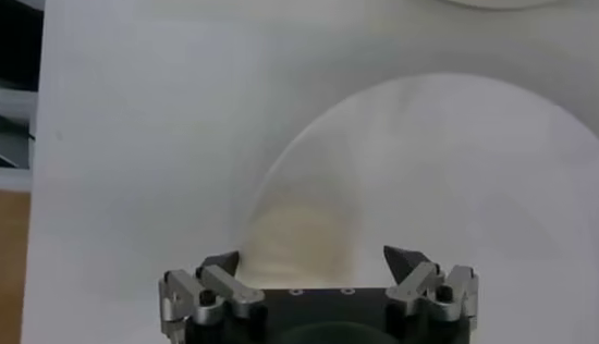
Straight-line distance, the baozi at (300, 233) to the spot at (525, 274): 177 mm.
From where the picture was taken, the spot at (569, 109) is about 287 mm away.
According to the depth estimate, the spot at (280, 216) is 251 mm from the camera.
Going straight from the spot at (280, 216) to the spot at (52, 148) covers 178 mm.
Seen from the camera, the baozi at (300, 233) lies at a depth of 253 mm.
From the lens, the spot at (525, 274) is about 273 mm away.
